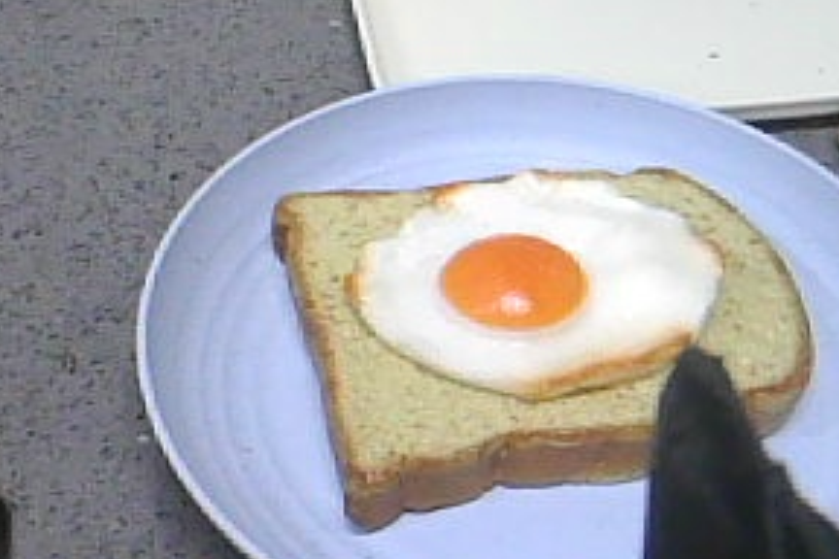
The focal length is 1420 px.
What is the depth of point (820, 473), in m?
0.391
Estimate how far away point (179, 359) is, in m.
0.401
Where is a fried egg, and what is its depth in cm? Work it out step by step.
Pixel: (537, 286)
Edge pixels: (357, 266), (711, 304)
Apparent size = √((711 - 357)² + (304 - 266)²) = 356 px
Actual size ≈ 10.1 cm
Depth = focal length × actual size / apparent size = 1420 × 10.1 / 356 = 40.3 cm
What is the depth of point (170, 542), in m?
0.378
